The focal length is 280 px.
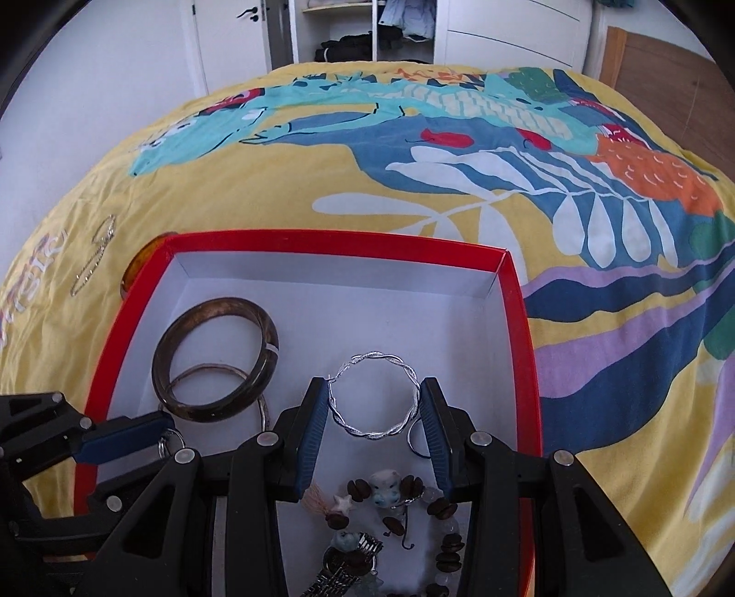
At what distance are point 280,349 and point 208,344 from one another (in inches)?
1.79

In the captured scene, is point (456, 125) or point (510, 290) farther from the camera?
point (456, 125)

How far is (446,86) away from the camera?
0.464 meters

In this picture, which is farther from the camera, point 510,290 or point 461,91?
point 461,91

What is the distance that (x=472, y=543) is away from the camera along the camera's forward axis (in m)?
0.044

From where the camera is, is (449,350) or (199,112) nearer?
(449,350)

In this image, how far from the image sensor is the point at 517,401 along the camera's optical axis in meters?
0.098

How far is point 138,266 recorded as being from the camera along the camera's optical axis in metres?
0.183

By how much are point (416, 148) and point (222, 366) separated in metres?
0.258

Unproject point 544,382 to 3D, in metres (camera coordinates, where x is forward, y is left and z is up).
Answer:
(0.121, -0.086, -0.035)

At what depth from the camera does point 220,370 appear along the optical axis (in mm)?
131

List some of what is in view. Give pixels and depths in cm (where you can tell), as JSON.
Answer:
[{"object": "dark brown bangle", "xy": [161, 372]}, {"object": "open wardrobe", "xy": [367, 27]}, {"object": "silver chain", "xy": [92, 266]}, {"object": "red box", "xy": [340, 241], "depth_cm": 13.7}, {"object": "watch", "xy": [353, 561]}, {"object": "twisted silver hoop", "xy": [372, 433]}]

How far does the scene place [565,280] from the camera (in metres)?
0.157

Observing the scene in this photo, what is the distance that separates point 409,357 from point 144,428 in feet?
0.439

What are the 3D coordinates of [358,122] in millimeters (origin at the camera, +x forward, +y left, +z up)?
(302, 20, 244)

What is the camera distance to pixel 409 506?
0.097 m

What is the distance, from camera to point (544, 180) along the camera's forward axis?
8.59 inches

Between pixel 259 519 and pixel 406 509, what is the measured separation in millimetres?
70
